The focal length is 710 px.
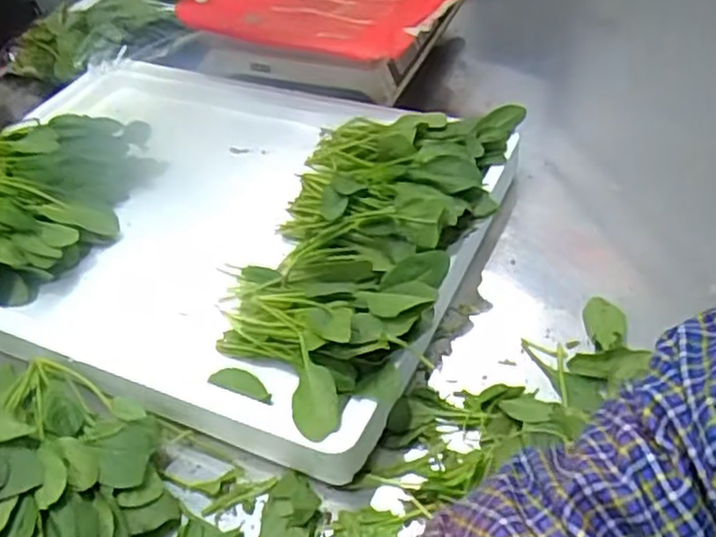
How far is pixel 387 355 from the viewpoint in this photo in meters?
0.555

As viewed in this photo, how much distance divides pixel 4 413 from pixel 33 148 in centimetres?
39.1

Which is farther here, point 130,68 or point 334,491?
point 130,68

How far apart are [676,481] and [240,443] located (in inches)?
13.44

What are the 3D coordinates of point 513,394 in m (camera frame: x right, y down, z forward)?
(0.130, 0.105, 0.589)

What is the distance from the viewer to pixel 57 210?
2.409 feet

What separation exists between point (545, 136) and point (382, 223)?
1295mm

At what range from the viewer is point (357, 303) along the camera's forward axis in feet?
1.956

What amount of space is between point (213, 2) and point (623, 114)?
126.2 cm

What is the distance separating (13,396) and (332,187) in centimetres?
32.8

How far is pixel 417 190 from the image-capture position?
2.123ft

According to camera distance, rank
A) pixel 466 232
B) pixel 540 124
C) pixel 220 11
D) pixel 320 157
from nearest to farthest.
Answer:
pixel 466 232, pixel 320 157, pixel 220 11, pixel 540 124

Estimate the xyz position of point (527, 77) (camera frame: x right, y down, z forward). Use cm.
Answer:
(38.9, -43.8, 161.8)

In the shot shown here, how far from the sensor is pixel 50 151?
0.809 meters

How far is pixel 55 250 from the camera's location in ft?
2.216

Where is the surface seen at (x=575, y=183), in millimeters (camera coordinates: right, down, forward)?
(622, -243, 2019)

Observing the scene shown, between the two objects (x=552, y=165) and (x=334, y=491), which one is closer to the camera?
(x=334, y=491)

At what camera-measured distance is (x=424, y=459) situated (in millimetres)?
558

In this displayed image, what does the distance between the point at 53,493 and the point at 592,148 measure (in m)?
1.737

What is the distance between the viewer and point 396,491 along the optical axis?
542 millimetres

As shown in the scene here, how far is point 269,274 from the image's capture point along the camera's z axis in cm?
67.4

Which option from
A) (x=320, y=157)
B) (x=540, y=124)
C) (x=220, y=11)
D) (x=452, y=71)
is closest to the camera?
(x=320, y=157)

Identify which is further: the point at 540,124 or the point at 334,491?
the point at 540,124
